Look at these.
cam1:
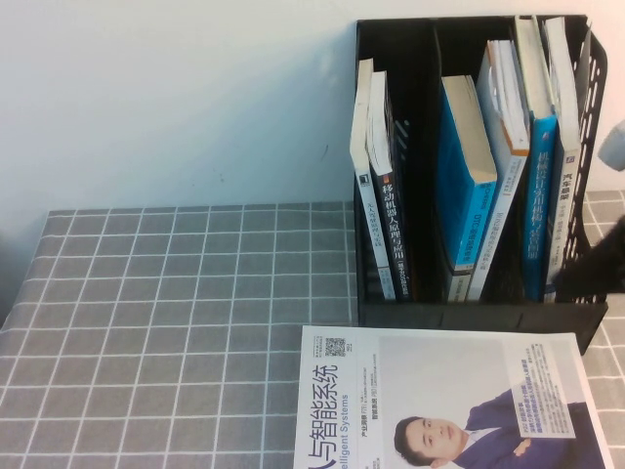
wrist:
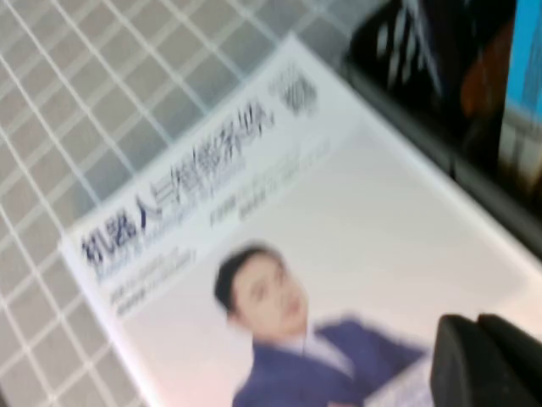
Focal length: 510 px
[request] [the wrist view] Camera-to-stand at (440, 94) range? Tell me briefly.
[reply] Estimated at 26.0 cm.
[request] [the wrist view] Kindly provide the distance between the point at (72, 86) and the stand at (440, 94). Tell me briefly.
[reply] Somewhere around 33.8 cm.
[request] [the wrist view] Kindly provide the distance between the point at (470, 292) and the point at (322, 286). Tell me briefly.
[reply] approx 7.5 cm
